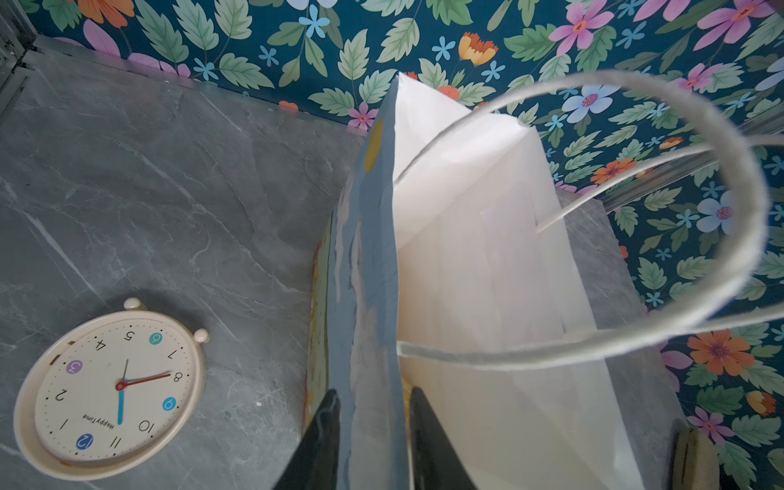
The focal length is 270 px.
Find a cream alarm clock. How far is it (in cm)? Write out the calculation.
Position in the image: (110, 393)
Endpoints: (65, 334), (161, 449)
Span in pixels = sqrt((161 - 65)**2 + (449 - 334)**2) = 150 px
Real span ~ 12.5 cm
Depth = focal length * real span / span in pixels = 270 * 12.5 / 150 = 22.5 cm
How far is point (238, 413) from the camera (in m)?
0.290
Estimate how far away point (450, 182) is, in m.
0.215
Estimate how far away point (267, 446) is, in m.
0.289
